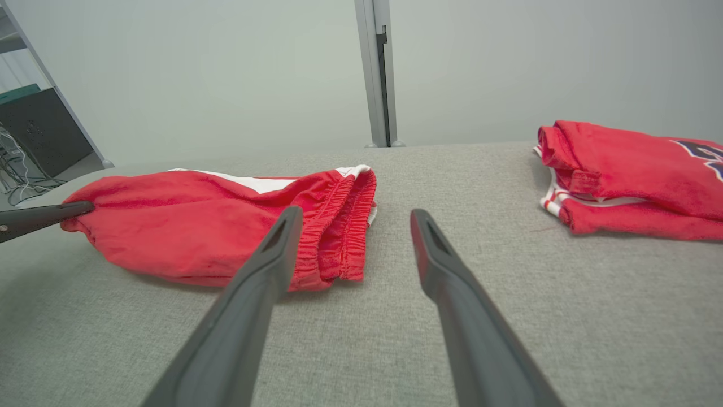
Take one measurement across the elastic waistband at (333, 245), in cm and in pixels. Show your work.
Actual span ≈ 8.8 cm
Endpoints: (325, 288), (347, 176)
Span in the image = √((347 - 325)² + (288 - 176)²) = 114 px
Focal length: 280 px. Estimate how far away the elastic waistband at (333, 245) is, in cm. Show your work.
Distance = focal length · actual span / span in the image = 280 · 8.8 / 114 = 21.6 cm
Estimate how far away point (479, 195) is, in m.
0.269
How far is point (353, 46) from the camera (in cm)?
59.1
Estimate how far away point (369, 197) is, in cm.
22.6
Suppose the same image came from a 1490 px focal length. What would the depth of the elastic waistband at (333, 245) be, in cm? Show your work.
Distance = focal length · actual span / span in the image = 1490 · 8.8 / 114 = 115.0 cm
